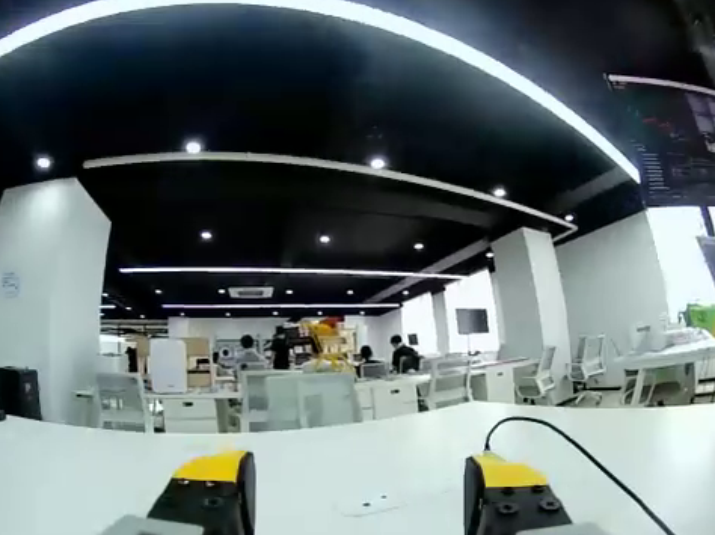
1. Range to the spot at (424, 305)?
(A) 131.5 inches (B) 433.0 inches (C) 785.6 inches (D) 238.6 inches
(D)
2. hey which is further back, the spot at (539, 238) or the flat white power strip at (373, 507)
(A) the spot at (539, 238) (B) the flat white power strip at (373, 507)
(A)
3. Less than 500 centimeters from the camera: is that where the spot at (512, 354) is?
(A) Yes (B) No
(A)
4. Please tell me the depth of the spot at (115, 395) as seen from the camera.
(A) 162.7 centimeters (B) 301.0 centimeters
(A)
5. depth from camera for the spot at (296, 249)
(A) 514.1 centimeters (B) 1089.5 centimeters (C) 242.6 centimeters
(A)
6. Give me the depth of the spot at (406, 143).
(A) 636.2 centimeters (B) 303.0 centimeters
(B)
